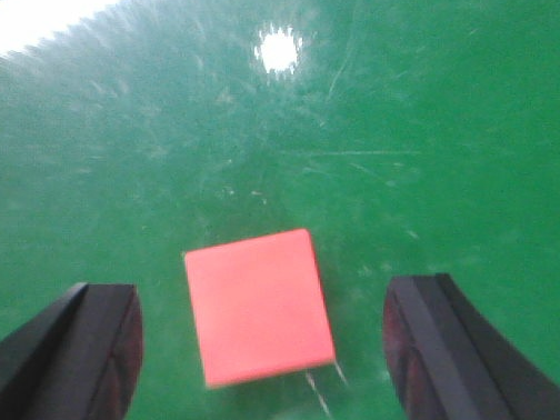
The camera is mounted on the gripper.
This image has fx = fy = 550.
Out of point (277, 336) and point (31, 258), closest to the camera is point (277, 336).
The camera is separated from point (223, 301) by 15.3 cm.
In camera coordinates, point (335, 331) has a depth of 18.8 cm.
